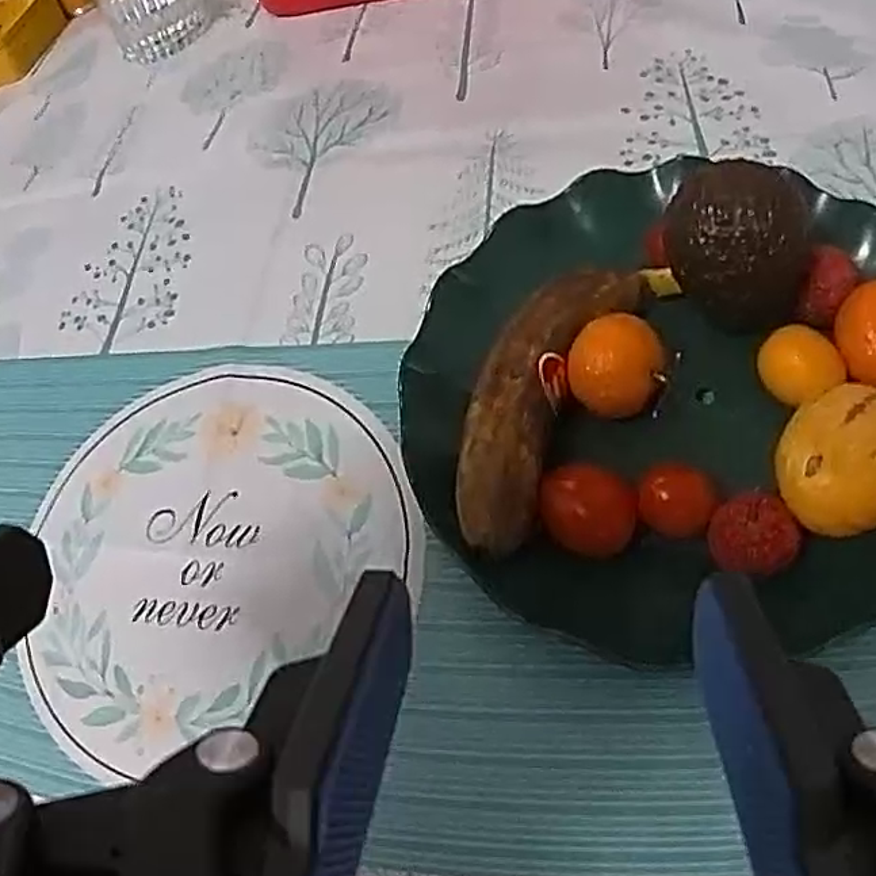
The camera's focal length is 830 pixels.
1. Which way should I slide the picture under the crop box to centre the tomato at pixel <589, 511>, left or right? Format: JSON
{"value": "left"}
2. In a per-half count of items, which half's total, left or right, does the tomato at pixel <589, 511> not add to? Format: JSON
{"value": "left"}
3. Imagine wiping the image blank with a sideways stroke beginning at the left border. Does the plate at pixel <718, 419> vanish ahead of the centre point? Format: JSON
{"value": "no"}
